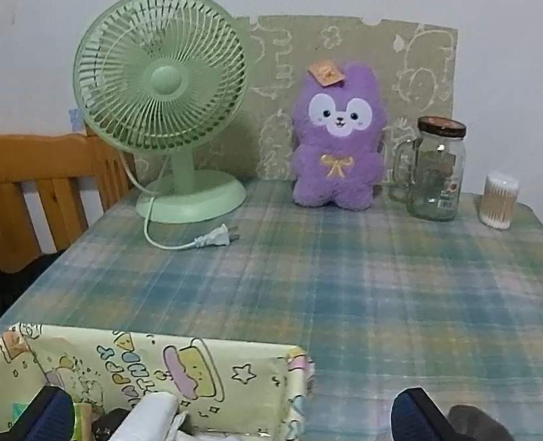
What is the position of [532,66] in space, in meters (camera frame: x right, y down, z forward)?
(0.437, -0.270, 0.541)

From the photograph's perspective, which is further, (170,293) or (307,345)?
(170,293)

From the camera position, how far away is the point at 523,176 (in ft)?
2.050

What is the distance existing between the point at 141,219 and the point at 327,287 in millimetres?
307

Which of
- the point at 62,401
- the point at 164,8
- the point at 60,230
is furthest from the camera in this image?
the point at 60,230

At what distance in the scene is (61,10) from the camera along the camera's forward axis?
1.976 feet

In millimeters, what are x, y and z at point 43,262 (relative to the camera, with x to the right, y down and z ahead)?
(-525, 86, 829)

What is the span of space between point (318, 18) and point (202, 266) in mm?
419

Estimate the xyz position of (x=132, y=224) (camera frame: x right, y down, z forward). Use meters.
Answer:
(-0.204, 0.002, 0.575)

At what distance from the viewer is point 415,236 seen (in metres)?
0.526

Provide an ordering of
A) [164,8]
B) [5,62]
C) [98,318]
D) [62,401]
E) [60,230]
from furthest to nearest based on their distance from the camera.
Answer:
[60,230]
[5,62]
[164,8]
[98,318]
[62,401]

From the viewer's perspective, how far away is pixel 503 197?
0.528 metres

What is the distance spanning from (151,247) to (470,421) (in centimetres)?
41.9

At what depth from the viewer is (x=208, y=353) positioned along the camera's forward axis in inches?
8.50

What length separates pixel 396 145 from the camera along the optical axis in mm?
649

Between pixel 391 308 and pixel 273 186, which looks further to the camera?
pixel 273 186

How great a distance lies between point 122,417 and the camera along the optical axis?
0.718ft

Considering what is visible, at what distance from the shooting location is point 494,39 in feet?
1.767

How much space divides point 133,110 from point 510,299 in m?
0.486

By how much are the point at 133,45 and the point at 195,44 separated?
73 millimetres

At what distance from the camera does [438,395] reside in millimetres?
290

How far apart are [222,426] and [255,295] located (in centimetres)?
18.7

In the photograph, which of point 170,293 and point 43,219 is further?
point 43,219
